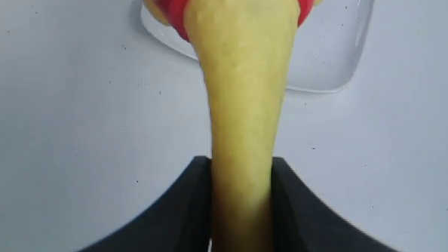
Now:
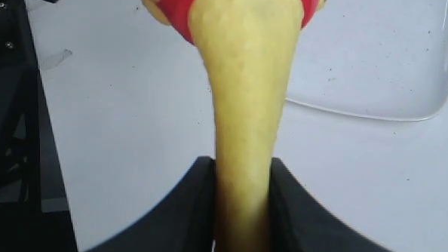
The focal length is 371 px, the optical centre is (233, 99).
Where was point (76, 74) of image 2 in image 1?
out of view
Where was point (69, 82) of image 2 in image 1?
out of view
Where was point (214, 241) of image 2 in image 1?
moved
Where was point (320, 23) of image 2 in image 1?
out of view
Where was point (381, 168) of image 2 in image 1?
[290, 136]
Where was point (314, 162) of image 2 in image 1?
hidden
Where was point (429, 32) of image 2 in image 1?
[345, 7]
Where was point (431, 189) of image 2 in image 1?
[334, 156]
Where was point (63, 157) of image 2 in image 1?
out of view
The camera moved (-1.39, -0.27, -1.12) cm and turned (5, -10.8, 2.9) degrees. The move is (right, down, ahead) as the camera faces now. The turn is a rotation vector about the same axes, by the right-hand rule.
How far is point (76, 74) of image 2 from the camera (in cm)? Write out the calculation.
Match in image 1: out of view, so can't triangulate
Estimated depth: about 43.4 cm
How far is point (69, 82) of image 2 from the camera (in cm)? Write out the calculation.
Match in image 1: out of view, so can't triangulate
Estimated depth: about 43.1 cm
